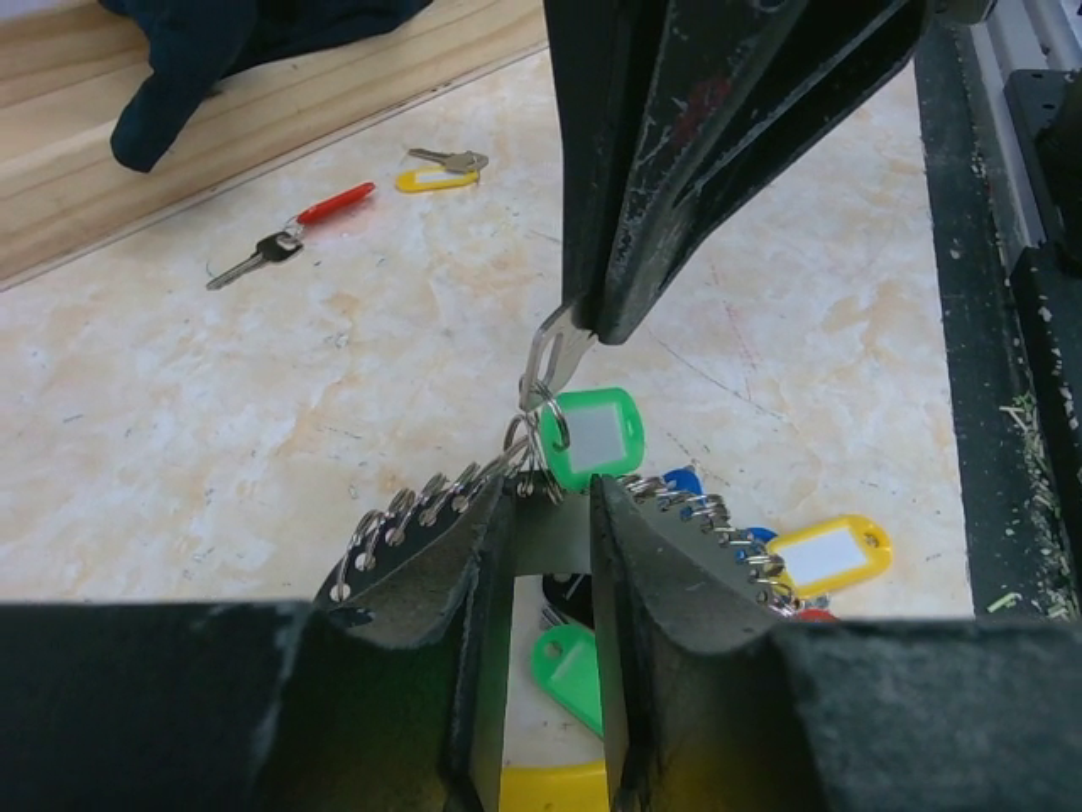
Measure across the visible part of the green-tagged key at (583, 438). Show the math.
Real size ~ 2.4 cm
Opposite edges: (545, 449), (641, 422)
Apparent size = sqrt((641 - 545)**2 + (449 - 422)**2) = 100 px
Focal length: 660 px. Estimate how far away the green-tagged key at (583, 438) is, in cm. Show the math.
Depth = focal length * real size / apparent size = 660 * 2.4 / 100 = 15.8 cm
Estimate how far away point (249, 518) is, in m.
0.249
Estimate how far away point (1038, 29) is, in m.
0.469
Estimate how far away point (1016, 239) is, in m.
0.336
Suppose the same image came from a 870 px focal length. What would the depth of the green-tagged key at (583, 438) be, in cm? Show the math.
Depth = focal length * real size / apparent size = 870 * 2.4 / 100 = 20.9 cm
